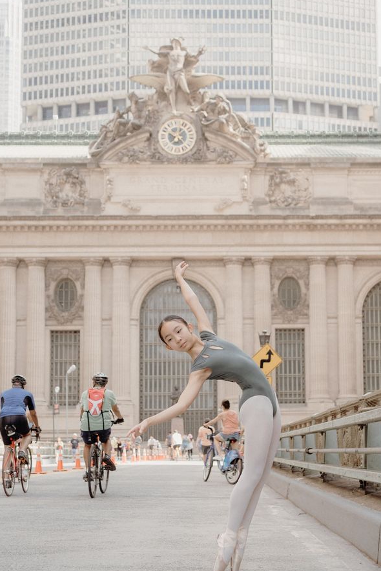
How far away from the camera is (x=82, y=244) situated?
56.0 meters

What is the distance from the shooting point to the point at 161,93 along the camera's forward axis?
58.1m

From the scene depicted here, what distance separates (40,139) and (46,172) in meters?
7.60

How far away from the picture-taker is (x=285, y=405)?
2180 inches

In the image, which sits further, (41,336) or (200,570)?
(41,336)

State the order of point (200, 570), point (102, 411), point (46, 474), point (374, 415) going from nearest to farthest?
point (200, 570)
point (374, 415)
point (102, 411)
point (46, 474)

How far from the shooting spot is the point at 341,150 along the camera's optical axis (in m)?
61.6

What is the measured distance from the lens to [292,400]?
184ft

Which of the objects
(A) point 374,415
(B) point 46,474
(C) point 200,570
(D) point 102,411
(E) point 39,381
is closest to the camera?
(C) point 200,570

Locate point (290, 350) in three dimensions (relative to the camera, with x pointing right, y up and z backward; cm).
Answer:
(528, -340, -5637)

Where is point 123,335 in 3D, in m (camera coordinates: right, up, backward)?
(-3.47, -2.58, -55.56)

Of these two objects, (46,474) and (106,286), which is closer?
(46,474)

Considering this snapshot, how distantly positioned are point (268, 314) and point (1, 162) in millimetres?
16361

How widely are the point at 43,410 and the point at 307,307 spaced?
48.1 feet

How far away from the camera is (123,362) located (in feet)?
181

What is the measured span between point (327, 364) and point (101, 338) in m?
11.8

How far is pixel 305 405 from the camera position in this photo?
5528 cm

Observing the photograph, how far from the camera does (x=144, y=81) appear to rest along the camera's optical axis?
193ft

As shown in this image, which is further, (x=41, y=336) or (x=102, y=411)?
(x=41, y=336)

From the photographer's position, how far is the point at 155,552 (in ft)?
28.1

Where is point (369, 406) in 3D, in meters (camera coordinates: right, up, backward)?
(1.88, -1.28, -11.26)

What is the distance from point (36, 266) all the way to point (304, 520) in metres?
44.9

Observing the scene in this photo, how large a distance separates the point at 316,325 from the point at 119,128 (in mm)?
14703
